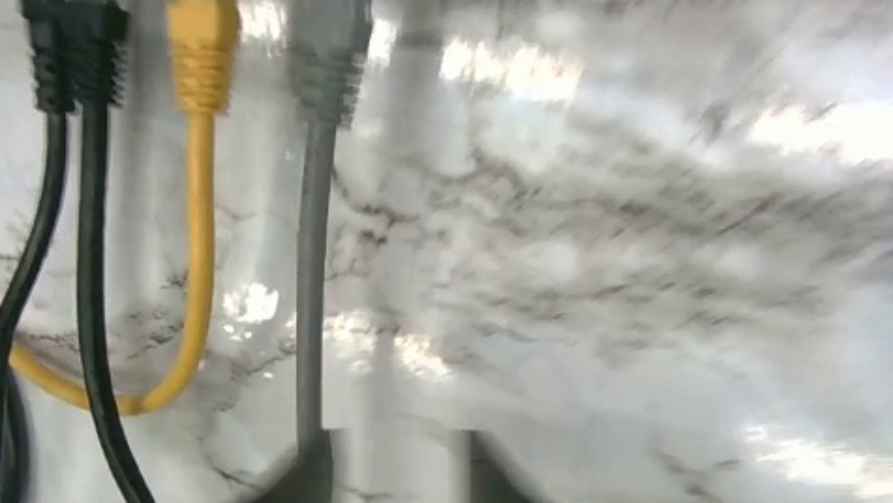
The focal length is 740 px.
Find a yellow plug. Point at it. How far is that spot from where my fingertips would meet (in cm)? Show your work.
Where the fingertips would meet: at (398, 450), depth ≈ 14.9 cm
Yellow plug: at (201, 15), depth ≈ 16.3 cm
Forward = object depth - fingertip depth = 16.3 - 14.9 = 1.4 cm
Right of the fingertips ≈ -4.4 cm
Down from the fingertips ≈ -9.5 cm
Distance = √(forward² + right² + down²) = √(1.4² + (-4.4)² + (-9.5)²) = 10.6 cm
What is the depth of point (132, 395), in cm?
22.7
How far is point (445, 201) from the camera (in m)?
0.189
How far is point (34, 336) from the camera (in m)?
0.231
